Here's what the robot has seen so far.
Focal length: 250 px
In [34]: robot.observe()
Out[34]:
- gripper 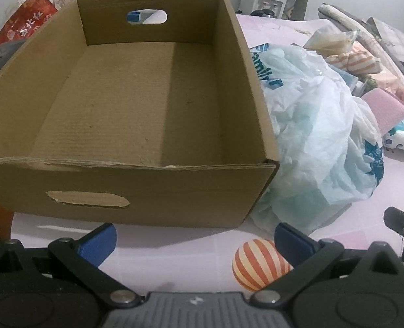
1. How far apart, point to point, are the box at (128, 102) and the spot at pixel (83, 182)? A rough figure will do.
About 20 cm.
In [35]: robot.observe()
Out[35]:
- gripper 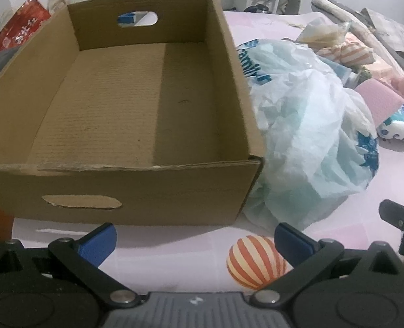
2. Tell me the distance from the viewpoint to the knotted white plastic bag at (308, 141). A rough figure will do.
About 20 cm.
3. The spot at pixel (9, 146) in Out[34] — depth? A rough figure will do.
About 23 cm.
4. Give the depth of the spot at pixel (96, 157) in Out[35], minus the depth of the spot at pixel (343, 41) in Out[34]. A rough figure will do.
-12 cm.
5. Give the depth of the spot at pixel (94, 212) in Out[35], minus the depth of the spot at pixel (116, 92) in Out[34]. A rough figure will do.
-13 cm.
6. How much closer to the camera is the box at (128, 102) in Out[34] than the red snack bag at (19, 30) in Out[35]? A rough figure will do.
57 cm.
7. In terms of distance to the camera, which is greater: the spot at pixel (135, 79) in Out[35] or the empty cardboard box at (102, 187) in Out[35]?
The spot at pixel (135, 79) in Out[35].
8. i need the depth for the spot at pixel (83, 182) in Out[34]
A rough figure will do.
About 16 cm.
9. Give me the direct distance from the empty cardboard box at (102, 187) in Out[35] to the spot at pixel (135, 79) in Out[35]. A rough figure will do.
About 26 cm.
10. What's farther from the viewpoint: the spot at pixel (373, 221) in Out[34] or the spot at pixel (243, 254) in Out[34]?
The spot at pixel (373, 221) in Out[34].
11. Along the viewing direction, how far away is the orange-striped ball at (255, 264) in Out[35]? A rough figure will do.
About 22 cm.
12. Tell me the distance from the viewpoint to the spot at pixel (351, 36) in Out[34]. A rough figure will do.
About 40 cm.
